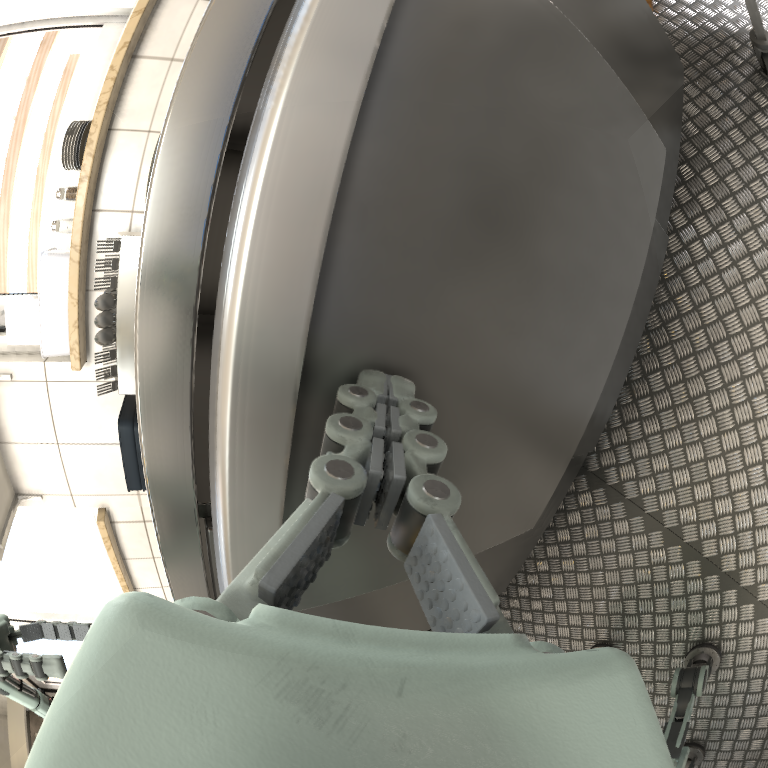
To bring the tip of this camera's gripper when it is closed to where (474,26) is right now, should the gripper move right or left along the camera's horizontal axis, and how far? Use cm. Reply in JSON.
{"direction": "right", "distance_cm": 4.3}

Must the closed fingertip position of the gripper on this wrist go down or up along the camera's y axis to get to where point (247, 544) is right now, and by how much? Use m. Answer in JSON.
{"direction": "down", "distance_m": 0.063}

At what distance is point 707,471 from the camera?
19.88 inches

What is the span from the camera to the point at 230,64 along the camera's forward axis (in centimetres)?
13.2

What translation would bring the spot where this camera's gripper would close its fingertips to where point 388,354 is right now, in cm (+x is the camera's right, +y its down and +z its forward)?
(0.3, -2.5, 1.3)

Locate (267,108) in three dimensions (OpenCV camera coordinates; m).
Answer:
(-0.037, -0.087, 0.086)

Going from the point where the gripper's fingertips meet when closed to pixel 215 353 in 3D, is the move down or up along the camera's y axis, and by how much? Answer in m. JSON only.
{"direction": "up", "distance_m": 0.024}

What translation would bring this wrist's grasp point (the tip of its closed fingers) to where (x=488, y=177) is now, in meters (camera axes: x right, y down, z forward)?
(0.050, -0.109, -0.003)

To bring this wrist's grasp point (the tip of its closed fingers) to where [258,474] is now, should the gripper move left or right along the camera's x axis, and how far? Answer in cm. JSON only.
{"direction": "left", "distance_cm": 5.0}

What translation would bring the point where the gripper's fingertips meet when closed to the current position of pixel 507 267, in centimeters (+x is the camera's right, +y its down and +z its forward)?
(6.6, -7.3, 2.6)

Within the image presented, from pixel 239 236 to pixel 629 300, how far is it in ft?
1.03

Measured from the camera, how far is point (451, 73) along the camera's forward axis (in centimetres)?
11.3

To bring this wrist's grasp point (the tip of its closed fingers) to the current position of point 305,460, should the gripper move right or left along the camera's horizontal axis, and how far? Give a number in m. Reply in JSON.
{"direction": "left", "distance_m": 0.036}

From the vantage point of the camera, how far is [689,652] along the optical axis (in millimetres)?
428

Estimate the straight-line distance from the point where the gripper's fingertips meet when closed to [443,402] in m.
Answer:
0.06

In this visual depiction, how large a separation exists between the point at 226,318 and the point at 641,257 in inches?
12.93

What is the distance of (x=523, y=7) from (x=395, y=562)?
36.7 centimetres

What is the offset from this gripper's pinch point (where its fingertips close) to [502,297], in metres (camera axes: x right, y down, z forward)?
(0.065, -0.058, 0.034)

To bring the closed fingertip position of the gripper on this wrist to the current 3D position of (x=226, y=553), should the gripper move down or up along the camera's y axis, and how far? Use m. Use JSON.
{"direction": "down", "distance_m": 0.068}

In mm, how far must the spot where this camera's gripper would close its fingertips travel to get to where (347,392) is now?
24
